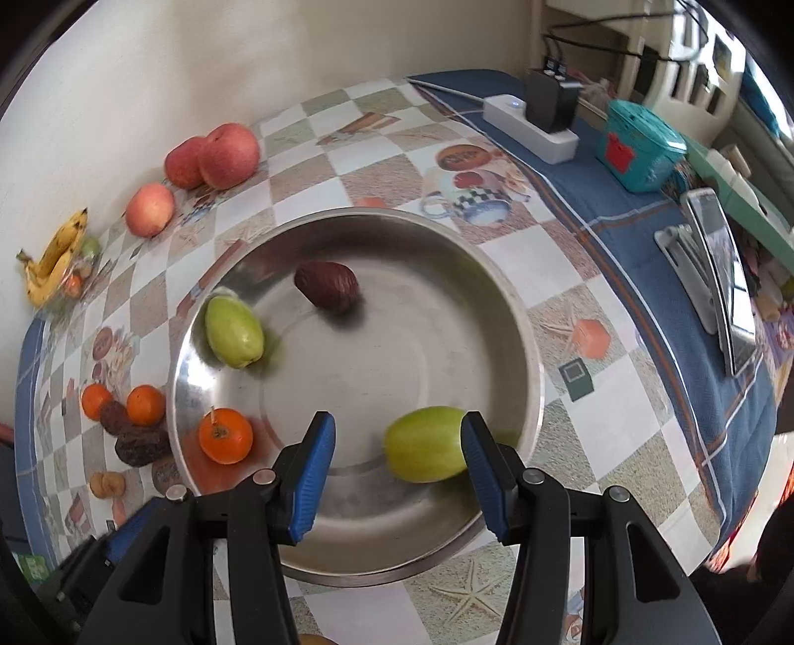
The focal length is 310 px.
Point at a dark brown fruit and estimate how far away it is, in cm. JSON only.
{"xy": [328, 288], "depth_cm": 18.7}
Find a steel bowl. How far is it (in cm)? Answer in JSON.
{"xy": [521, 318], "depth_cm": 15.3}
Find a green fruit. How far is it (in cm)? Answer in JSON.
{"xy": [233, 330], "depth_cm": 17.2}
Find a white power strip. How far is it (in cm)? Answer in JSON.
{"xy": [531, 129], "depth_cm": 23.3}
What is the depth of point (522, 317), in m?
0.15
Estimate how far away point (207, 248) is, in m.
0.24
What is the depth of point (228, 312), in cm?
17.4
